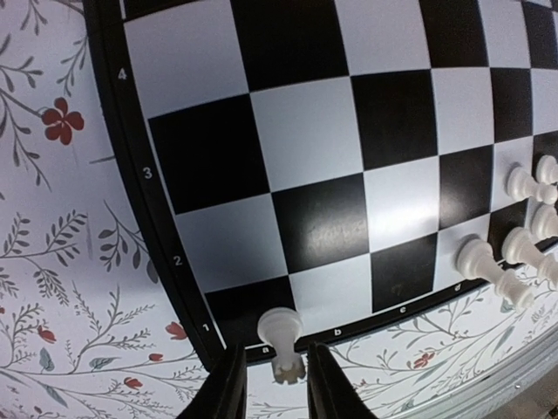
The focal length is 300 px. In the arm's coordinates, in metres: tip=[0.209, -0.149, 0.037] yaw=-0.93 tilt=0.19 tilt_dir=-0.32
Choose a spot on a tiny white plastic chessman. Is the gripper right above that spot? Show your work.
Tiny white plastic chessman: pixel (521, 187)
Where the gripper would land: (277, 355)
Offset right in the picture ≈ 0.111 m
Offset up in the picture ≈ 0.054 m
Picture right, in the arm's axes = (cos(yaw), sin(yaw)) = (cos(-0.93), sin(-0.93)) = (0.598, -0.802)
Picture up, in the arm's axes = (-sin(yaw), cos(yaw)) = (0.802, 0.598)
Move = offset right * picture right + offset up * picture up = 0.111 * (0.598, -0.802) + 0.054 * (0.802, 0.598) = (0.110, -0.057) m
Target = tip + move = (0.209, -0.149) + (0.110, -0.057) = (0.319, -0.206) m
Length of the move = sqrt(0.110^2 + (-0.057)^2) = 0.124 m
Lined up (within 0.02 m)? 0.124 >= 0.02, so no
